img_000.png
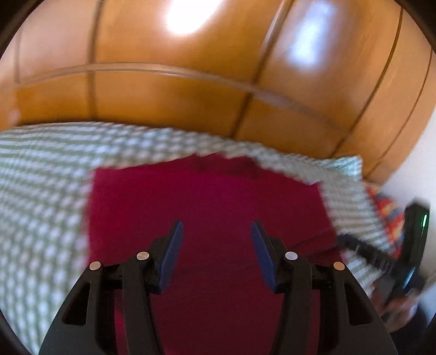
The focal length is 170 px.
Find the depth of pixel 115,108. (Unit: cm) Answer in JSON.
{"result_cm": 31}
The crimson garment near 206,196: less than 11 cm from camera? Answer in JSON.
{"result": false}
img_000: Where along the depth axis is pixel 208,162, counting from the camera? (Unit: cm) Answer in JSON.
{"result_cm": 30}
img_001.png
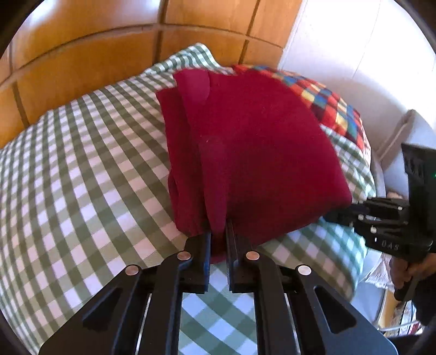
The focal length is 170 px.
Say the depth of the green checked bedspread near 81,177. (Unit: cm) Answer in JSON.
{"result_cm": 15}
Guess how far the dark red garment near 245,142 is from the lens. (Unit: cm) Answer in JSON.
{"result_cm": 13}
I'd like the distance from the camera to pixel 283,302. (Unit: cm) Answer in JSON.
{"result_cm": 4}
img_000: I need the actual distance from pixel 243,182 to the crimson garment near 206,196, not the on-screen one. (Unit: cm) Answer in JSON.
{"result_cm": 8}
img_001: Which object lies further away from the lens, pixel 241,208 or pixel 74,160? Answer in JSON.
{"result": "pixel 74,160"}
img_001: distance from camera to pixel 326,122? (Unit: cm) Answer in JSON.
{"result_cm": 31}
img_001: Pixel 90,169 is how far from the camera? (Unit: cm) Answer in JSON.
{"result_cm": 16}
